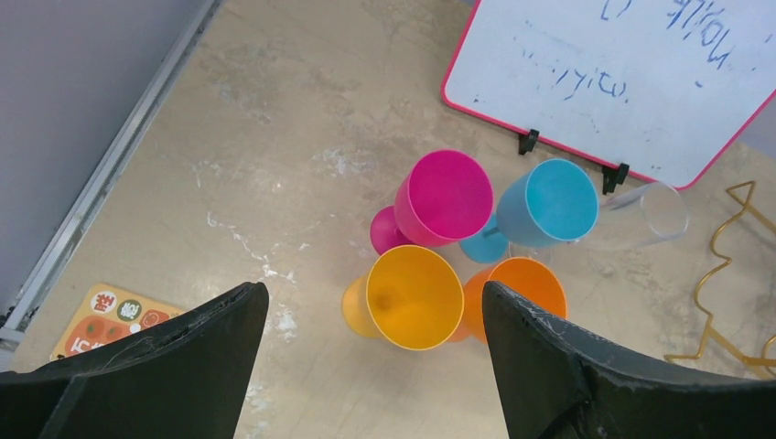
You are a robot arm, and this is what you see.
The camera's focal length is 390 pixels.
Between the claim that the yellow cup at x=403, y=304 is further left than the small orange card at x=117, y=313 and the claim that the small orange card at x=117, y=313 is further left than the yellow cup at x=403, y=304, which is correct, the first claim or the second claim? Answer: the second claim
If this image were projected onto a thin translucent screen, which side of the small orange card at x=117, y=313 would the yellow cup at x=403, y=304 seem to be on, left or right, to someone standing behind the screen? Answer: left
